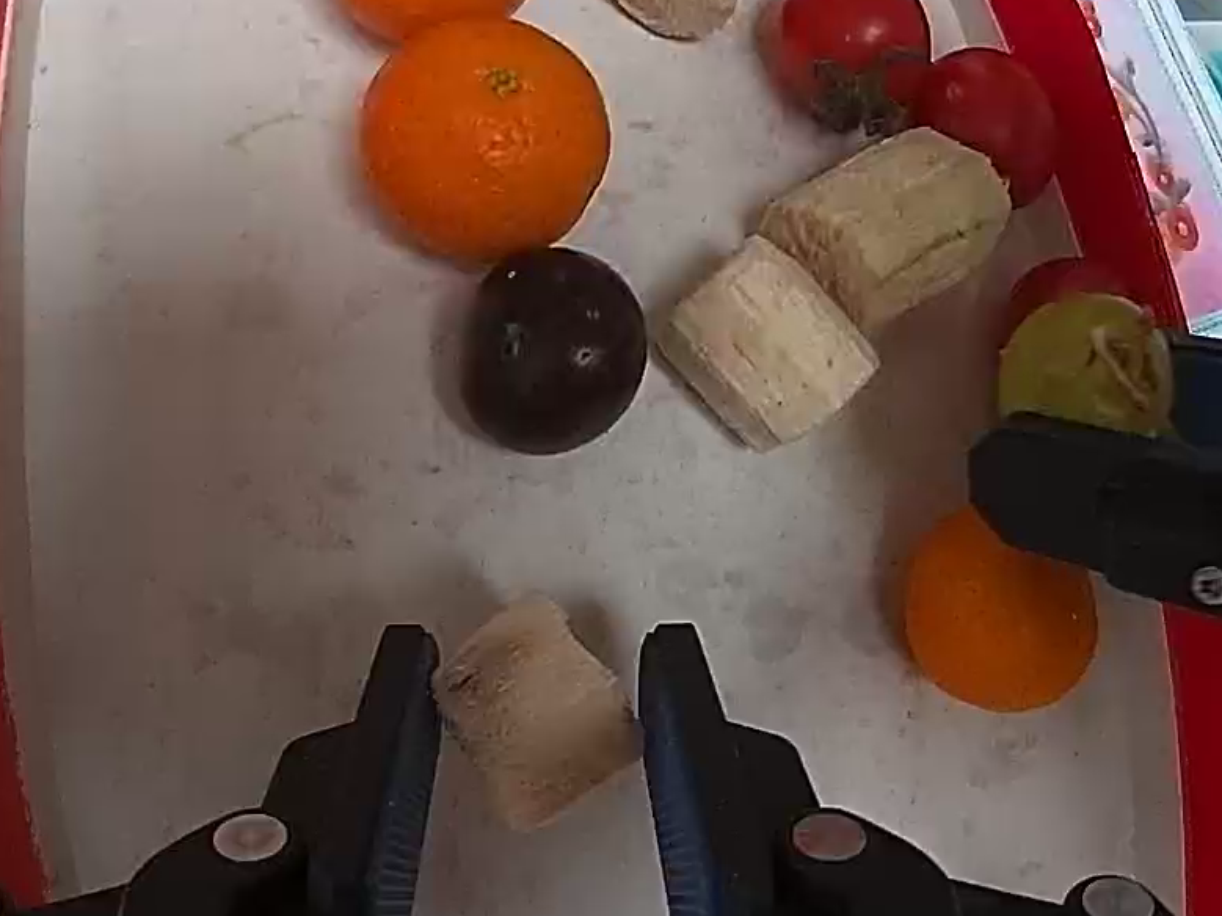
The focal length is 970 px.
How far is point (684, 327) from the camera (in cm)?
14.0
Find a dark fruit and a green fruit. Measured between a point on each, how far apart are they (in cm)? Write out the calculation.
Dark fruit: at (552, 341), depth ≈ 12.7 cm
Green fruit: at (1094, 361), depth ≈ 10.9 cm
Gap across the image ≈ 6.9 cm
Depth gap = 12.7 − 10.9 = 1.8 cm
Total distance = √(gap across the image² + depth gap²) = √(6.9² + 1.8²) = 7.1 cm
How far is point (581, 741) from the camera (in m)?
0.105
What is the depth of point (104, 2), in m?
0.150
